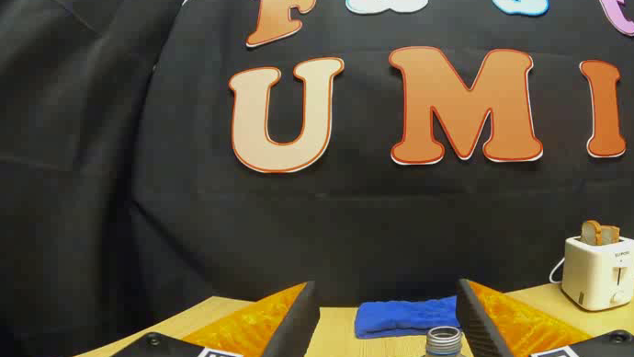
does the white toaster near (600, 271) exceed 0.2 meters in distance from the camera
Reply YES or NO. YES
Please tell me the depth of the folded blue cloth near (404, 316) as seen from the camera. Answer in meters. 0.494 meters
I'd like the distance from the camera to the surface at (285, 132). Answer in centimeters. 70.1 centimeters
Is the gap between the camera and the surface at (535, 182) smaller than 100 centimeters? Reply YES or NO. YES
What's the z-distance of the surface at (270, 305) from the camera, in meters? 0.128 meters
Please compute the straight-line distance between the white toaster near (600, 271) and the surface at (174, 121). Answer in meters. 1.129 meters
